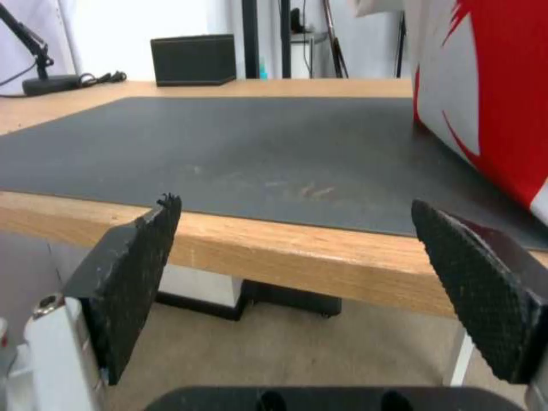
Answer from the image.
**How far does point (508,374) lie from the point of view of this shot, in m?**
0.072 meters

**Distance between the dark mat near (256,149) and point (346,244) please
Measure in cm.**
17.9 centimeters

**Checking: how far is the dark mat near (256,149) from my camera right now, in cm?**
33.3 centimeters

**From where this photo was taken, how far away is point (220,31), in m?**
0.920 meters

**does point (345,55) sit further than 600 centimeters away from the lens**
no

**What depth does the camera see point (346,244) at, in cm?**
18.3 centimeters

